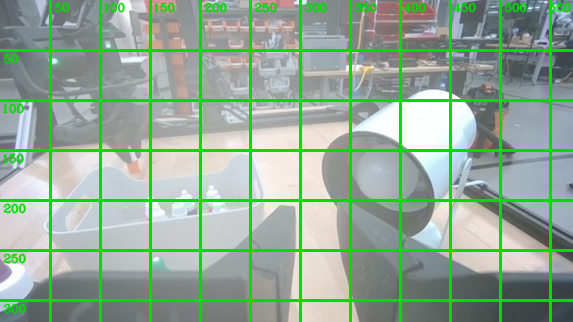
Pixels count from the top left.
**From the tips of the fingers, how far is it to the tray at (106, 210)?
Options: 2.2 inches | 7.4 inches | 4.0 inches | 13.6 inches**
13.6 inches

